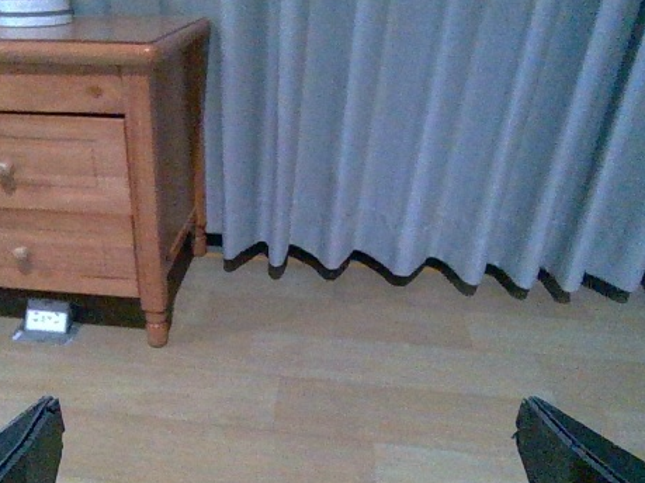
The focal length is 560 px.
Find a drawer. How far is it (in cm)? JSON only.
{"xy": [10, 160], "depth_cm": 82.5}
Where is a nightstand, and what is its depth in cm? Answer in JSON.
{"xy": [38, 152], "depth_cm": 81.3}
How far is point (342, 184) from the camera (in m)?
1.030
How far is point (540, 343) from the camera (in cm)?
102.2
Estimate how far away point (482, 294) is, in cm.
115.1
